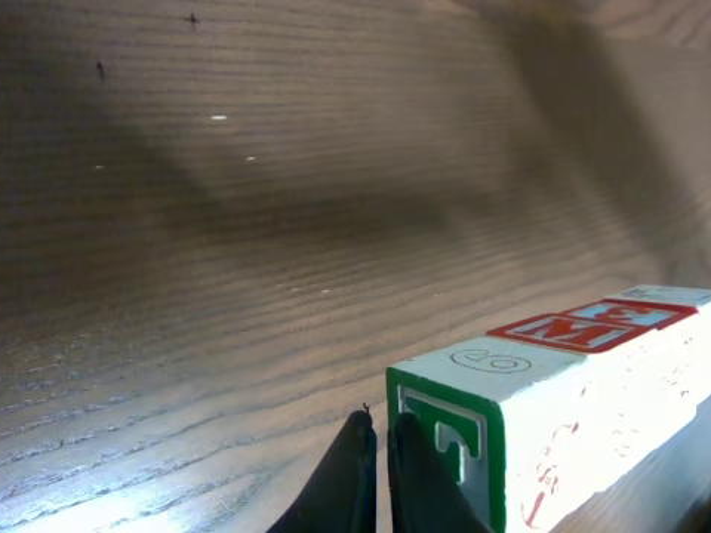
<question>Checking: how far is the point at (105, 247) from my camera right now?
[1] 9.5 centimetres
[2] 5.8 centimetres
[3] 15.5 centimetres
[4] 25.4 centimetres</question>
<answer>[3]</answer>
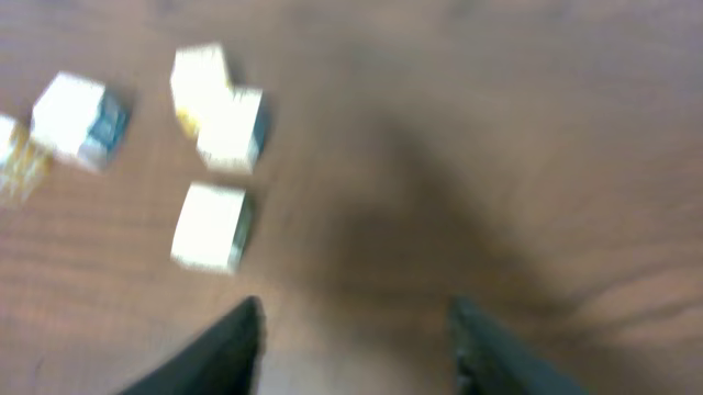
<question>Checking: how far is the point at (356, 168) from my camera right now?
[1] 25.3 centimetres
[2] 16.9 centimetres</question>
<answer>[1]</answer>
